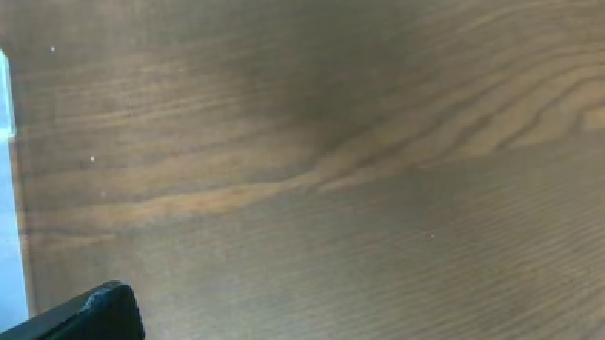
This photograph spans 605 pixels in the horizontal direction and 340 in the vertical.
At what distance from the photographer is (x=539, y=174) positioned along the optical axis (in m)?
0.370

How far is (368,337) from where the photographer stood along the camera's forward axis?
33.9 centimetres

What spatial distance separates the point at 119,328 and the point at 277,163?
270 millimetres

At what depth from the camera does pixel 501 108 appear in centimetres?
38.1

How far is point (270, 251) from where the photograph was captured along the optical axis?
350 mm

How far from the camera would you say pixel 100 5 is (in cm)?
38.8

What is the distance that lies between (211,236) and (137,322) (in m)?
0.249

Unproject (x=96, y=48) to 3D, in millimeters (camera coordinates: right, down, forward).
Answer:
(-147, -89, 380)

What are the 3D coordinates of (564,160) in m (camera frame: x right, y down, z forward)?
(0.208, -0.007, 0.373)

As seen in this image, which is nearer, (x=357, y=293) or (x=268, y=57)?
(x=357, y=293)

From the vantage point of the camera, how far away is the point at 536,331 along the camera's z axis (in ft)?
1.122

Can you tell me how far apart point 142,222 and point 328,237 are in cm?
12.5

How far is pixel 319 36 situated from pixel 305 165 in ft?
0.345

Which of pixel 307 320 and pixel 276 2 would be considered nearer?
pixel 307 320

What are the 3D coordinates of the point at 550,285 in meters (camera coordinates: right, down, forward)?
(0.182, 0.086, 0.350)

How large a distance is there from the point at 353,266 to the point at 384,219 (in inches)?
1.59

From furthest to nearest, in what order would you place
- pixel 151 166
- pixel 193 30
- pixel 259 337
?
pixel 193 30 > pixel 151 166 > pixel 259 337

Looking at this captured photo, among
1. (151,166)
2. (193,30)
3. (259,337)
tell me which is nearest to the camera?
(259,337)

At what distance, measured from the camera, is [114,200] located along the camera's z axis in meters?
0.354

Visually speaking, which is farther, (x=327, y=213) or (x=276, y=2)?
(x=276, y=2)

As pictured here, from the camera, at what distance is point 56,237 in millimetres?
348

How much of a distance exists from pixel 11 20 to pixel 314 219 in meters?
0.260

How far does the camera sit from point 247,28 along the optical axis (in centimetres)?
38.9
